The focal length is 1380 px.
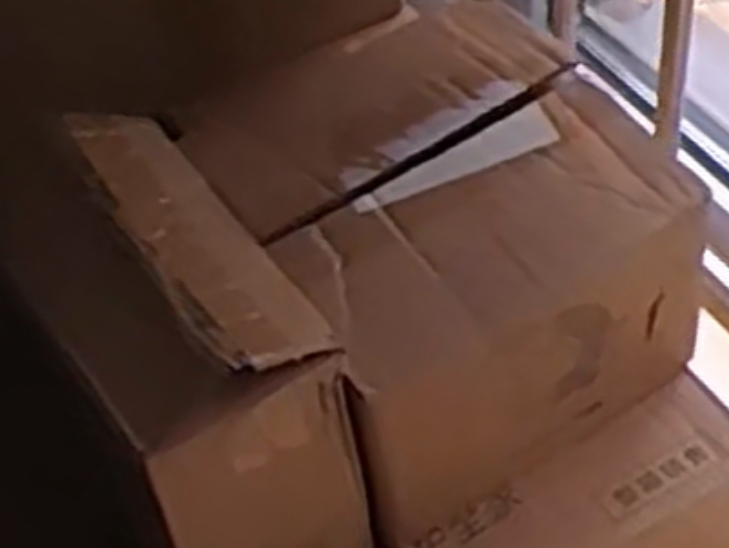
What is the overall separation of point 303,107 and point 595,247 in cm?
22.9

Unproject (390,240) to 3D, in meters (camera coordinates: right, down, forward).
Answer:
(0.015, -0.019, 0.765)

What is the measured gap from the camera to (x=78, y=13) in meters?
0.947

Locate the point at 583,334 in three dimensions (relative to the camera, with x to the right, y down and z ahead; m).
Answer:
(0.125, 0.035, 0.785)

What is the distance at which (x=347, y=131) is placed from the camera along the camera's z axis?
33.74 inches

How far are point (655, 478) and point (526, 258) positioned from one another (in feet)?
0.608

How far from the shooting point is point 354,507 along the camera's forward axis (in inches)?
30.48

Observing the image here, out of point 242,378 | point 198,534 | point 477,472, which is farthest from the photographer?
point 477,472

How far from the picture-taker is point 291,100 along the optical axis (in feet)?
2.916

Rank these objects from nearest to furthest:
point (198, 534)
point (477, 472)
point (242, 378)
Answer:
point (242, 378) → point (198, 534) → point (477, 472)

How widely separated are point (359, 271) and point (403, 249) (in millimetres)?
27

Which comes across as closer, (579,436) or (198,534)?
(198,534)

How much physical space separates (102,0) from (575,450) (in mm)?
433

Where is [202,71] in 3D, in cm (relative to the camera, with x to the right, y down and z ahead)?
(-11.7, -14.6, 100.6)

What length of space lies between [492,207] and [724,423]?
230mm

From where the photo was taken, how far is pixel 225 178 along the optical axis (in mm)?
805

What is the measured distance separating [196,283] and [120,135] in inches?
5.67

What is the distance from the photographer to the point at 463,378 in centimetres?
75.1

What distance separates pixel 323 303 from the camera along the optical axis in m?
0.737

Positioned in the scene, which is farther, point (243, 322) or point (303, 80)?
point (303, 80)

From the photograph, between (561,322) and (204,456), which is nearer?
(204,456)

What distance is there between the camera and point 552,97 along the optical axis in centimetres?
82.2

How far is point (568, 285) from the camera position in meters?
0.747
